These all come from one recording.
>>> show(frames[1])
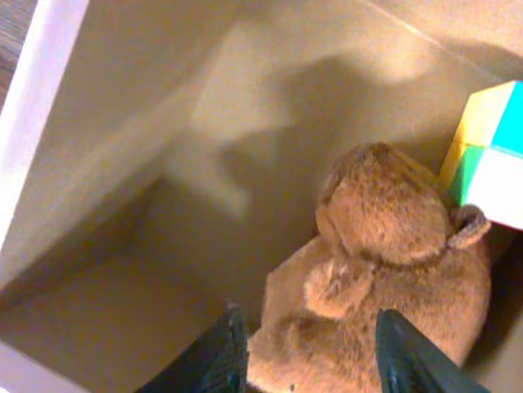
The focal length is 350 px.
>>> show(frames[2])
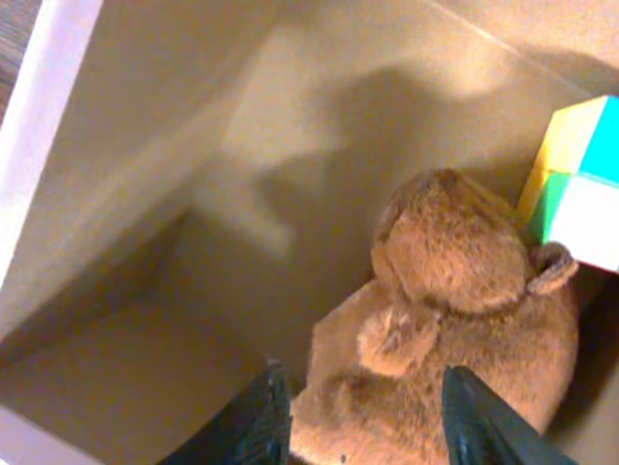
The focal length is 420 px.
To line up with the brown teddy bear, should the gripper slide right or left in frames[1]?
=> right
